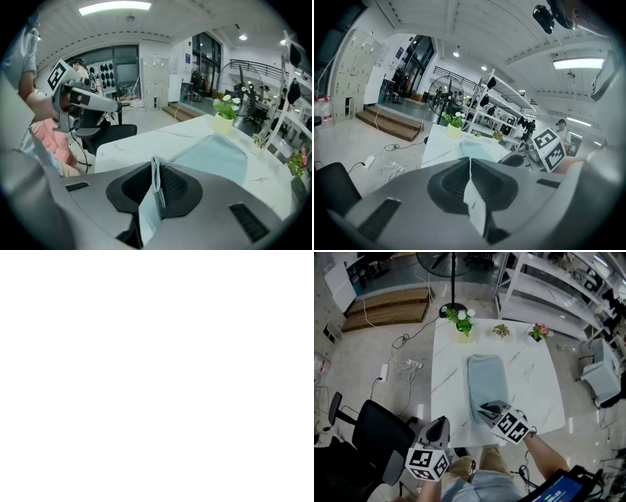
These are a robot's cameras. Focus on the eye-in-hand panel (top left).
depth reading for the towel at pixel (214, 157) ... 19 centimeters
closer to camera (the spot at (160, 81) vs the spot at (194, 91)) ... The spot at (160, 81)
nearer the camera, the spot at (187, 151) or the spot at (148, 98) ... The spot at (187, 151)
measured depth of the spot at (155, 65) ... 193 centimeters
